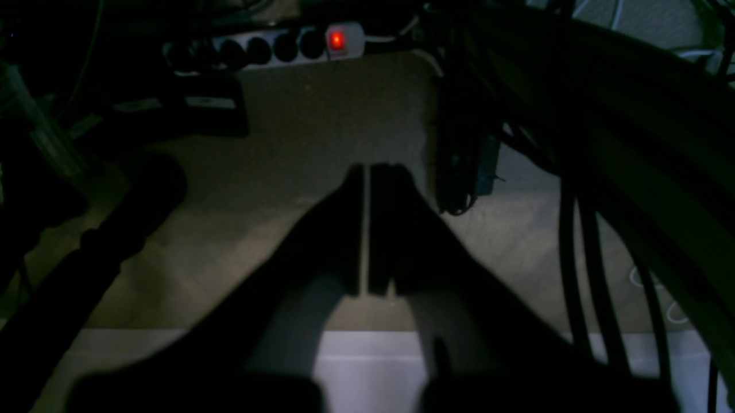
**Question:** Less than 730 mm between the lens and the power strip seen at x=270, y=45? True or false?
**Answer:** true

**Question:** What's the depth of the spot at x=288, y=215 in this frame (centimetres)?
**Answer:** The depth is 77.6 cm.

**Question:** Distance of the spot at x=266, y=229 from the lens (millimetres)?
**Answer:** About 805 mm.

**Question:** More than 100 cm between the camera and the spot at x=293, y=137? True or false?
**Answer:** false

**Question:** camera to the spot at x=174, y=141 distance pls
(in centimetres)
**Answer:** Its depth is about 67.7 cm.

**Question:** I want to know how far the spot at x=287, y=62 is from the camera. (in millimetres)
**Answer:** Close to 473 mm.

